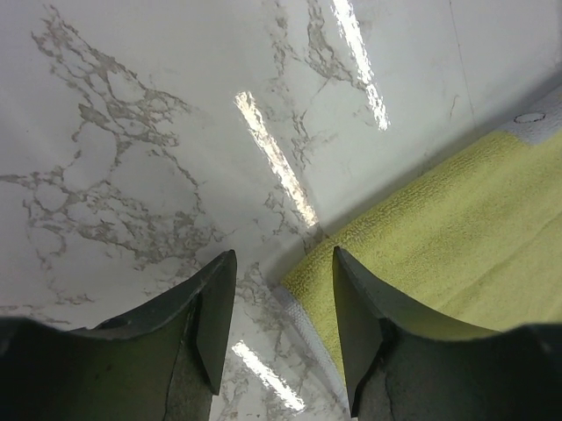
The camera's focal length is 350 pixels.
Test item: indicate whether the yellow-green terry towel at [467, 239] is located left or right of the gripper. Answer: right
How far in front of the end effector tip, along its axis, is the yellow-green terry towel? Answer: 37 millimetres from the fingertips.
